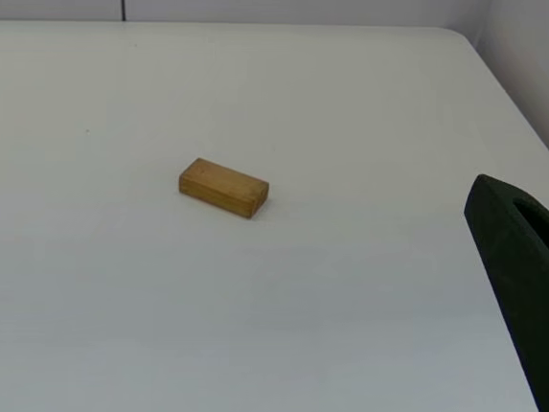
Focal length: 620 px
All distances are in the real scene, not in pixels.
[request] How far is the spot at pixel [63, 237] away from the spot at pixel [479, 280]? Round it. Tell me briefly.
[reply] approx 26 centimeters
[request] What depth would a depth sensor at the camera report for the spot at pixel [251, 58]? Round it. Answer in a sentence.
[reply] It's 64 centimeters away.
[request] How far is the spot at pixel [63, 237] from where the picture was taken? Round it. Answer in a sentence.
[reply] It's roughly 40 centimeters from the lens.
